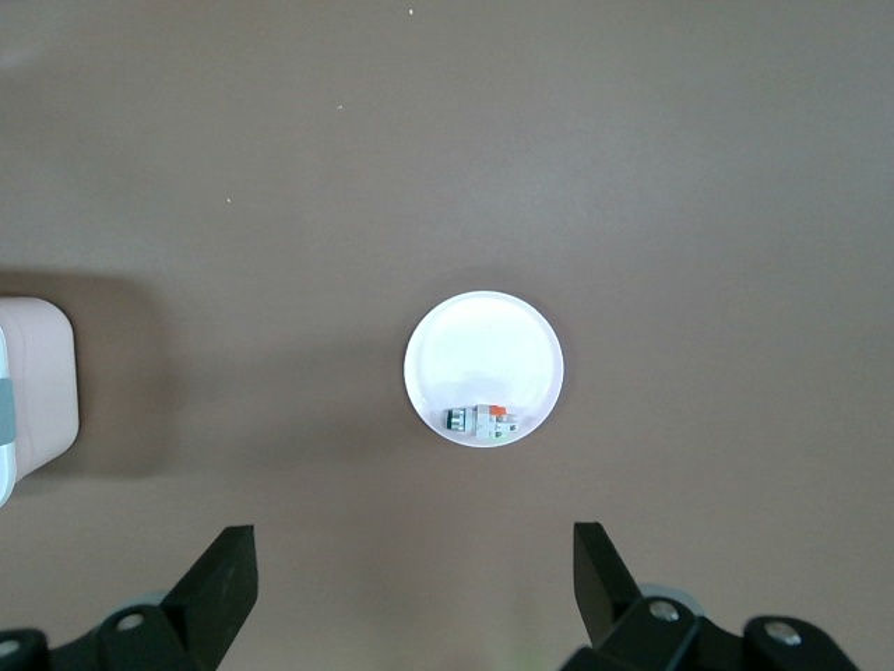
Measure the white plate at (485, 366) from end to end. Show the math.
Actual size ≈ 18.6 cm
Edges: (404, 369), (563, 369)
Size in pixels = 563 - 404 = 159 px
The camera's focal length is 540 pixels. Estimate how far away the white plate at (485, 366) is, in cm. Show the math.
Depth = focal length * actual size / size in pixels = 540 * 18.6 / 159 = 63.2 cm
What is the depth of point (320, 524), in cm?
67.9
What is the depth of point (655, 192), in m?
0.612
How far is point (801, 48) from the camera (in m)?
0.586
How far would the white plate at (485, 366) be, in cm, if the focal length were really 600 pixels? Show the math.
Depth = focal length * actual size / size in pixels = 600 * 18.6 / 159 = 70.2 cm
